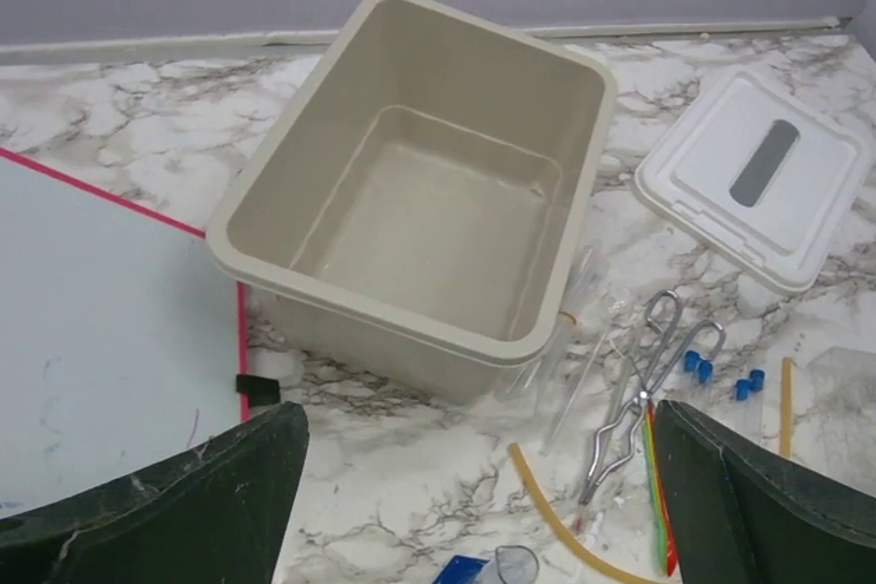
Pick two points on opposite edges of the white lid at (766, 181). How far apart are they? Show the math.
Actual span ≈ 21.0 cm
Edge pixels: (672, 129), (839, 222)
Span in the image = √((839 - 672)² + (222 - 129)²) = 191 px
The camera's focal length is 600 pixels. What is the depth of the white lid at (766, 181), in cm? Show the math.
Distance = focal length · actual span / span in the image = 600 · 21.0 / 191 = 66.0 cm
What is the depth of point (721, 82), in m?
0.723
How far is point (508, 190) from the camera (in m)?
0.591
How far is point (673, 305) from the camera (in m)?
0.573
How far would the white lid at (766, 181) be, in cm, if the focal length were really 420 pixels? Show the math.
Distance = focal length · actual span / span in the image = 420 · 21.0 / 191 = 46.2 cm
